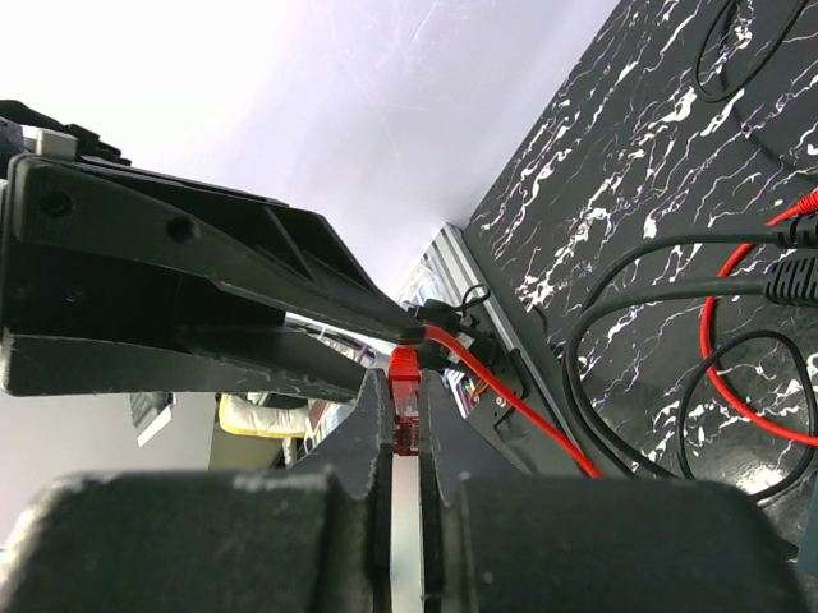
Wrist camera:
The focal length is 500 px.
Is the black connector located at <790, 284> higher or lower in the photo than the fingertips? The black connector located at <790, 284> is higher in the photo.
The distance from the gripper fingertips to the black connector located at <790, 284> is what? Estimated at 10.7 cm.
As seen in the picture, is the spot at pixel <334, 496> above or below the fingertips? The spot at pixel <334, 496> appears below the fingertips in the picture.
